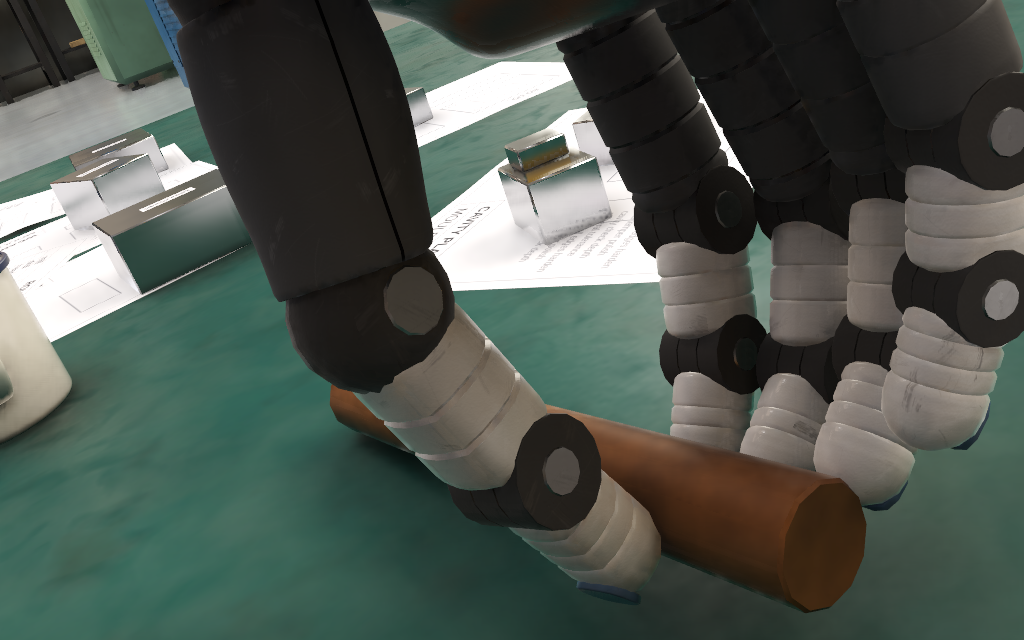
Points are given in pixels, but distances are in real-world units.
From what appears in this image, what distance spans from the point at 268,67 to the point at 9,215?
1.110 metres

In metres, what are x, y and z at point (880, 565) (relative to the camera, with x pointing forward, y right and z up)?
(0.232, 0.090, -0.060)

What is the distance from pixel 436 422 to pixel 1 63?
28.814 ft

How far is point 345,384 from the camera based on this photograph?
6.93 inches

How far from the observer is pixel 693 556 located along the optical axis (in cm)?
20.6

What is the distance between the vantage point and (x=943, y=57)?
0.150 m

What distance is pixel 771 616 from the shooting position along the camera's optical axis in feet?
0.748

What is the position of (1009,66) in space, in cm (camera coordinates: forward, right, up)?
(15.4, 8.1, 4.1)

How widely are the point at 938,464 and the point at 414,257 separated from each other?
166mm

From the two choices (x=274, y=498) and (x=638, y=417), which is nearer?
(x=638, y=417)

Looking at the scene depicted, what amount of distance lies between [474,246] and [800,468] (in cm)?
34.4

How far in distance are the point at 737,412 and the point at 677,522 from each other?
0.041m

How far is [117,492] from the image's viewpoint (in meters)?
0.393

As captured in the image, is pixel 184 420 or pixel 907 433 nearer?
pixel 907 433

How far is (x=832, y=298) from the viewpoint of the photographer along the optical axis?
0.217 m

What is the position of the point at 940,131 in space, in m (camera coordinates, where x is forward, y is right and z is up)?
(0.158, 0.071, 0.031)

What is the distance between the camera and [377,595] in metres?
0.281

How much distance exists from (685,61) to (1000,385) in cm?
14.7

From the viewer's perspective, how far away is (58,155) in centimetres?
325.6

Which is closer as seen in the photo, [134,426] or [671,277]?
[671,277]

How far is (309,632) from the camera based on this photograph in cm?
27.5

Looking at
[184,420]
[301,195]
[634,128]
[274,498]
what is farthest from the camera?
[184,420]

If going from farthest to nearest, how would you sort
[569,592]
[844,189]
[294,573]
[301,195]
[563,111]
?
[563,111] > [294,573] > [569,592] > [844,189] > [301,195]
